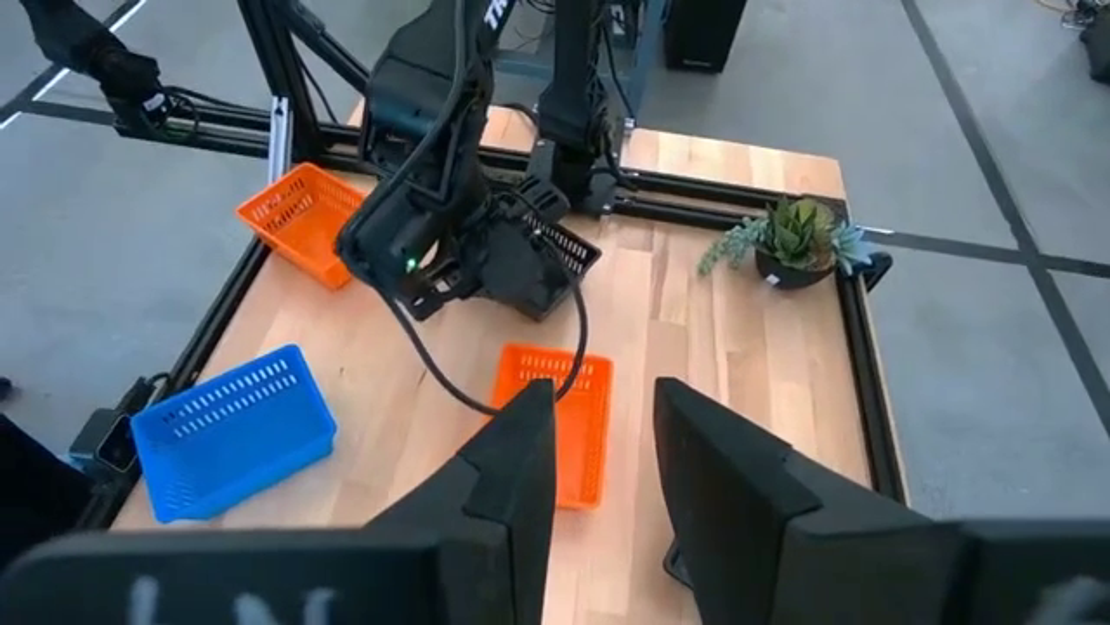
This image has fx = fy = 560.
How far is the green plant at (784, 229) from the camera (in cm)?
66.5
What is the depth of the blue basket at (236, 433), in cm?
54.1
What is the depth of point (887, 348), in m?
1.756
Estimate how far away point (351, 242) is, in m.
0.394
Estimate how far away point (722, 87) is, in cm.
260.1
